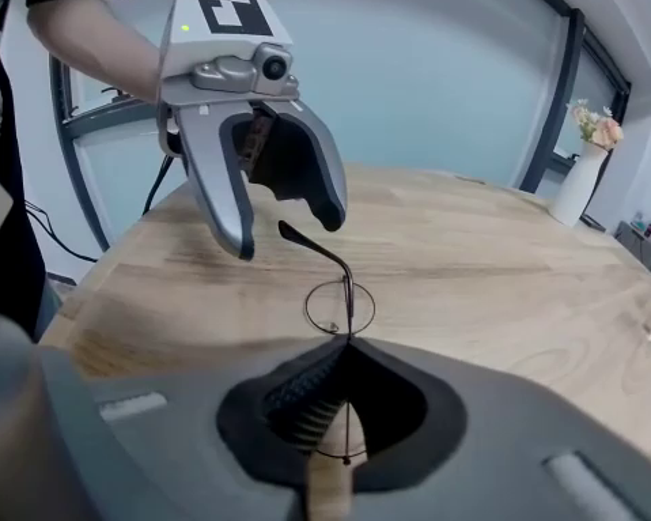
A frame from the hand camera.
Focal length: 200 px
How much distance separates the camera from the point at column 511, row 363? I need it in centimeters. It's about 12.1cm away.
How long would a straight line from the point at column 256, row 211 to the wooden table at column 489, row 275 be? I need it in centimeters. Close to 30.6cm.
Of the point at column 468, row 335 and the wooden table at column 489, row 275, which sits deeper in the scene? The wooden table at column 489, row 275 is deeper.
Please give distance of the point at column 468, row 335 from the point at column 496, row 304. I need it in centimeters. roughly 6.2cm
Which lies at a shorter distance from the camera: the point at column 173, row 274 or the point at column 385, row 144? The point at column 173, row 274, I think.
Need the closer of the point at column 496, row 304 and the point at column 396, row 218 to the camera. The point at column 496, row 304, it seems.
Depth of the point at column 256, row 211 from the viewer? I need it in centimeters. Maybe 26.6cm.
